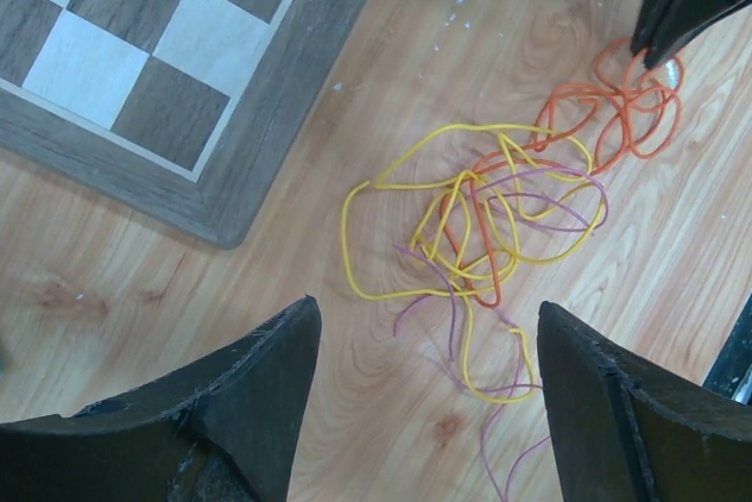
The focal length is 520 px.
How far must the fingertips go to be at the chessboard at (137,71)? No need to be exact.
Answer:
134 mm
